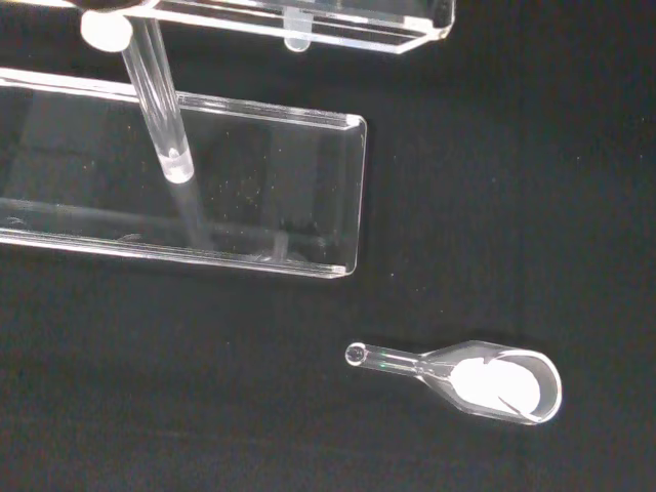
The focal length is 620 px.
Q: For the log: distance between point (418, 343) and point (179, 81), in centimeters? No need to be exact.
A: roughly 20 centimeters
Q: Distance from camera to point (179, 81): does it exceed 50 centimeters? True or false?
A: false
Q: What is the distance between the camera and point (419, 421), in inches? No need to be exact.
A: roughly 12 inches
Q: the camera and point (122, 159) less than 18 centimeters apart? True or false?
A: false
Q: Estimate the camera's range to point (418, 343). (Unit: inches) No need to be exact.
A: roughly 13 inches
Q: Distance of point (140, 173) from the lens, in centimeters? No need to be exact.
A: roughly 34 centimeters
